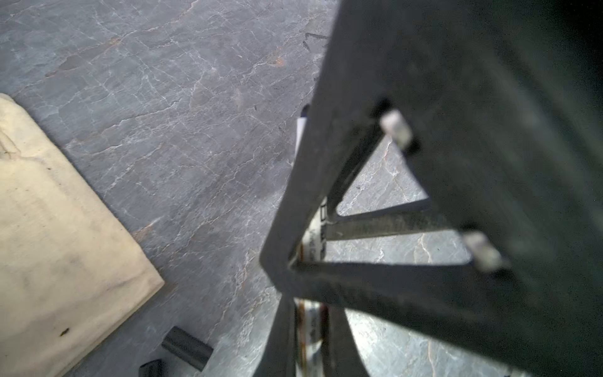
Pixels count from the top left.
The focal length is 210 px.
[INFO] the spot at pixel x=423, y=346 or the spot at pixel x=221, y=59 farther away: the spot at pixel x=221, y=59
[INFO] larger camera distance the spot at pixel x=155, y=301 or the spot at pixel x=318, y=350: the spot at pixel x=155, y=301
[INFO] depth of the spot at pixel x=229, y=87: 24.6 centimetres
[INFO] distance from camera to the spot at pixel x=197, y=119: 22.3 centimetres
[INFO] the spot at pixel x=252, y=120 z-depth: 23.7 centimetres
